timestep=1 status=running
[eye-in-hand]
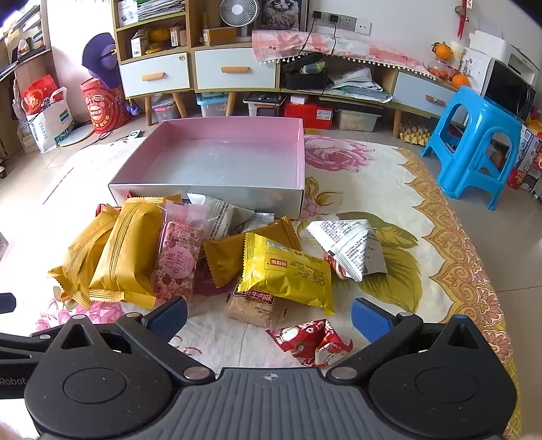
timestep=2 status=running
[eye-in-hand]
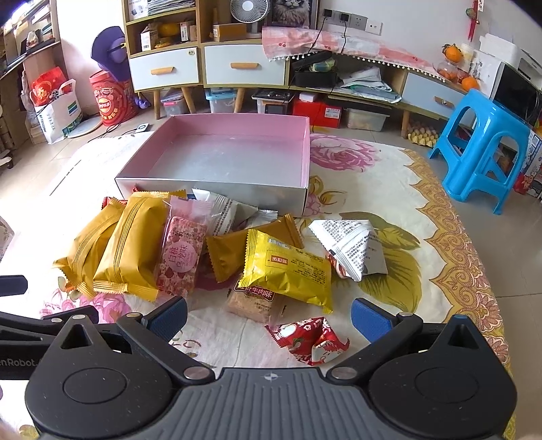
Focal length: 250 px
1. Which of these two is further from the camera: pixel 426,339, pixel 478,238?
Pixel 478,238 is deeper.
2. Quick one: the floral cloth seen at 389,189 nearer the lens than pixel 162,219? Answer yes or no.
No
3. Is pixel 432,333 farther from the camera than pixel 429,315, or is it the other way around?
I'd go with pixel 429,315.
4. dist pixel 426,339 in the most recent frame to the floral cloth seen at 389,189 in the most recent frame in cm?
It comes to 32.6 cm.
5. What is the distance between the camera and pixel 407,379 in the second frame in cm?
Approximately 4.8 cm.
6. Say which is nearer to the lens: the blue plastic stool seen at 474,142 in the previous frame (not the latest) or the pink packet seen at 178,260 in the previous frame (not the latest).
The pink packet is in front.
